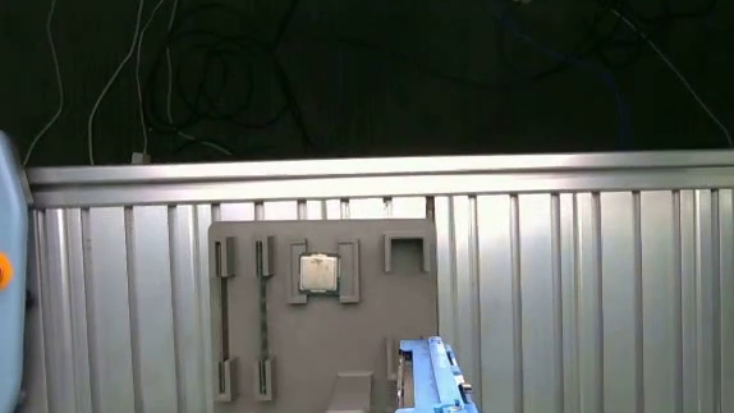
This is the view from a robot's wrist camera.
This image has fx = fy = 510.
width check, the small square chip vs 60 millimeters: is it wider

no

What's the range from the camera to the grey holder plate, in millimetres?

approximately 469 millimeters

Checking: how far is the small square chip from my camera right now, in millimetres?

approximately 454 millimeters

